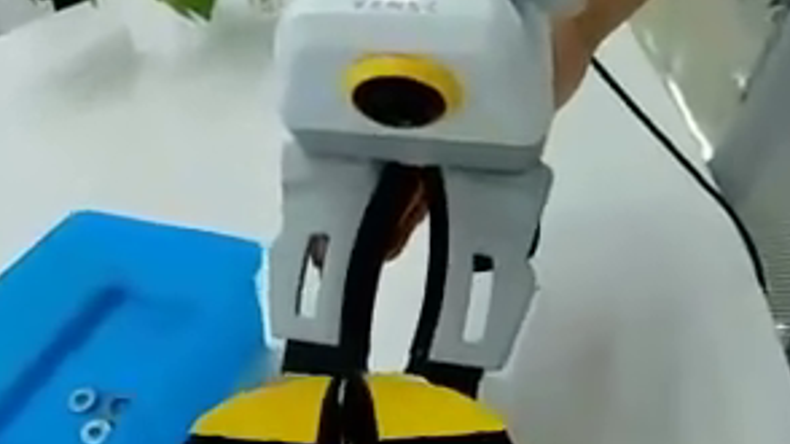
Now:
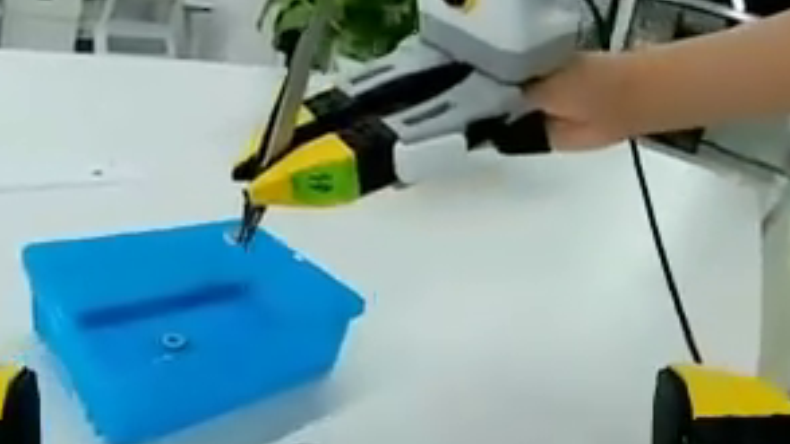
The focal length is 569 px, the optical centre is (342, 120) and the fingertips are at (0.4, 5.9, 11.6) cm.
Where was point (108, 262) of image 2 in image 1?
out of view
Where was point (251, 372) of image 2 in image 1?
[193, 387]
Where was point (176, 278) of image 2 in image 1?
[45, 322]
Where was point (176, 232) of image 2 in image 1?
[20, 265]
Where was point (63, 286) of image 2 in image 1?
out of view
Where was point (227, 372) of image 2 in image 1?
[169, 403]
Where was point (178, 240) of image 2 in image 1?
[27, 273]
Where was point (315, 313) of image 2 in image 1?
[218, 283]
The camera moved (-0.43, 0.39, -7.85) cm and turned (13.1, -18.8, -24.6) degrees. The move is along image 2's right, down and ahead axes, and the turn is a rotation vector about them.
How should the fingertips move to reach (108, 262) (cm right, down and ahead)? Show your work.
In image 1: out of view, so can't triangulate
Depth by eye ~ 31.3 cm
Right of the camera ~ -14.0 cm
Down from the camera ~ 8.5 cm
From the fingertips = (right, down, depth) - fingertips = (-14.0, 8.5, 31.3) - (0.4, 5.9, 11.6) = (-14.4, 2.6, 19.7) cm
Between the fingers? no
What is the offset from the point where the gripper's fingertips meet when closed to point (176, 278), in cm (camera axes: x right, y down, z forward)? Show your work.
In image 1: (45, 322)
Lens distortion: too large to triangulate
Depth by eye ~ 35.1 cm
Right of the camera ~ -10.9 cm
Down from the camera ~ 10.4 cm
From the fingertips = (right, down, depth) - fingertips = (-10.9, 10.4, 35.1) - (0.4, 5.9, 11.6) = (-11.3, 4.5, 23.5) cm
Between the fingers? no
